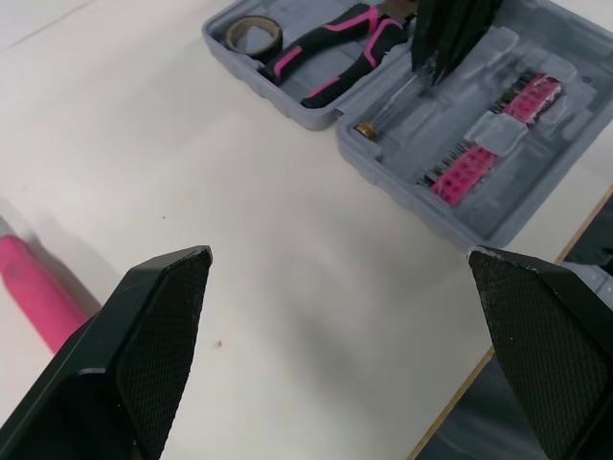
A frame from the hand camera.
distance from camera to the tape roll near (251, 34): 277mm.
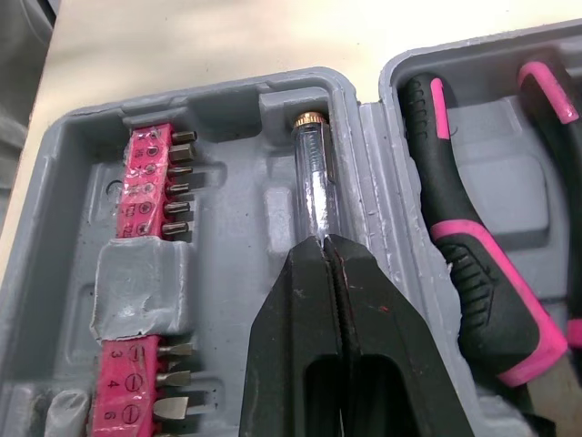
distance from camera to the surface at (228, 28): 168mm.
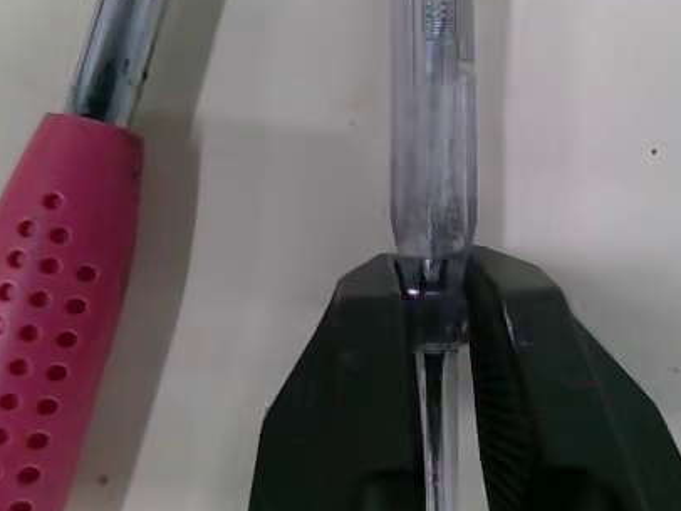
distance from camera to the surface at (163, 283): 100mm.
